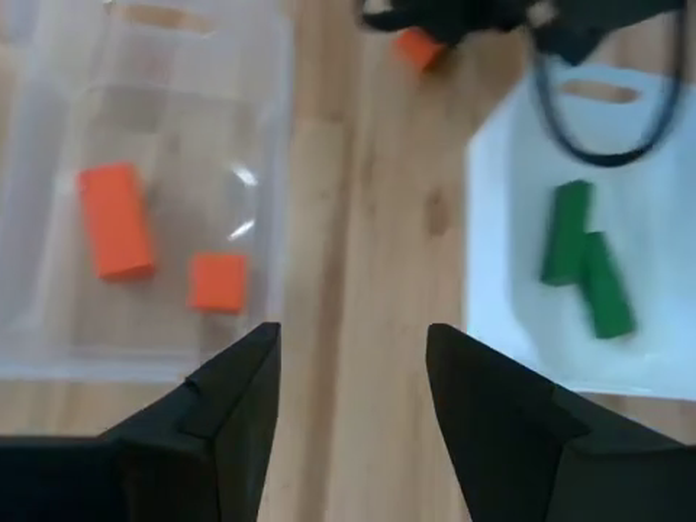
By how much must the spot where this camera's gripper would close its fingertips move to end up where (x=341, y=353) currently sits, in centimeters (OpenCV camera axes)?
(-0.8, 3.9, 19.1)

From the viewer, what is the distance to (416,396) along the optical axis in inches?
12.12

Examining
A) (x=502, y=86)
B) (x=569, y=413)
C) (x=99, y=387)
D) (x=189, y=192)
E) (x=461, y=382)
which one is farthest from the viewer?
(x=502, y=86)

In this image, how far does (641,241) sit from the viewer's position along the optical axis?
1.164 ft

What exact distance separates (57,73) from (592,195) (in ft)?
1.209

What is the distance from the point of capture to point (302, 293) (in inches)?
11.87

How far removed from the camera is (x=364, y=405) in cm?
29.8

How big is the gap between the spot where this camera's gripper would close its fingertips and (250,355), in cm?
3.3

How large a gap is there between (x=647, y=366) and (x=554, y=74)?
216mm

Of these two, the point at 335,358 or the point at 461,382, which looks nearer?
the point at 461,382

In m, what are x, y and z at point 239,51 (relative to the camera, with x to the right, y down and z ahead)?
(-0.076, -0.146, 0.323)

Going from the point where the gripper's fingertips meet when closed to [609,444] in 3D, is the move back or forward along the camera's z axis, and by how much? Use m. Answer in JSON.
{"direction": "back", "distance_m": 0.050}

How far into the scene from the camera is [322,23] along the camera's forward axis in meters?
0.345

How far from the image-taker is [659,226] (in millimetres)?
342

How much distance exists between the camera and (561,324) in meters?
0.343

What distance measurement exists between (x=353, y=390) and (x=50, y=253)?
0.663 feet

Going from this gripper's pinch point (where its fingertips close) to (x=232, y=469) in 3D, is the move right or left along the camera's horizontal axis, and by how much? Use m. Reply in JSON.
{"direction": "left", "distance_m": 0.019}

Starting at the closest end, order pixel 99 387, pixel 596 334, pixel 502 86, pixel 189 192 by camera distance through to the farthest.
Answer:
pixel 99 387 → pixel 189 192 → pixel 596 334 → pixel 502 86

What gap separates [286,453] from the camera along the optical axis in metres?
0.280

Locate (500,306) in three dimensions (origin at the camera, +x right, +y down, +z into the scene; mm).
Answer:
(88, 26, 276)

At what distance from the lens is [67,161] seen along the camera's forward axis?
27.9 centimetres

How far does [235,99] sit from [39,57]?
125 millimetres

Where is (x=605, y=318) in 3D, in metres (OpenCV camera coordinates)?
(0.177, 0.040, 0.333)

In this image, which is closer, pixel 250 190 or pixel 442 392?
pixel 442 392

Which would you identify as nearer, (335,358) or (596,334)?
(335,358)

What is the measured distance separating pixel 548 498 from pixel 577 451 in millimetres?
10

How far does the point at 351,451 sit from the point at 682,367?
21.9 cm
